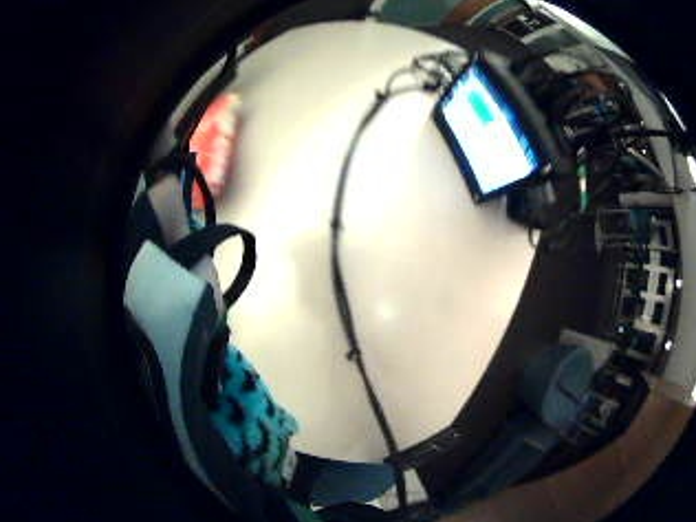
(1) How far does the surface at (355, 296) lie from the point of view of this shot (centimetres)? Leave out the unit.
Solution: 16.3
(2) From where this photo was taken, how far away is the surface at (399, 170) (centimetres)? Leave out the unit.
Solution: 16.5
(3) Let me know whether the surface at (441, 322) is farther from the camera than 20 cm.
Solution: No.
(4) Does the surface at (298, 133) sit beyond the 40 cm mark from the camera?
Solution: No.
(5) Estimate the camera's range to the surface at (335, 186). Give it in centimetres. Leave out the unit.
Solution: 16.5
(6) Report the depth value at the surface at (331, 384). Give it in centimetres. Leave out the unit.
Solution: 16.5
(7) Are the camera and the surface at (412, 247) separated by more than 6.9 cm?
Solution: Yes.
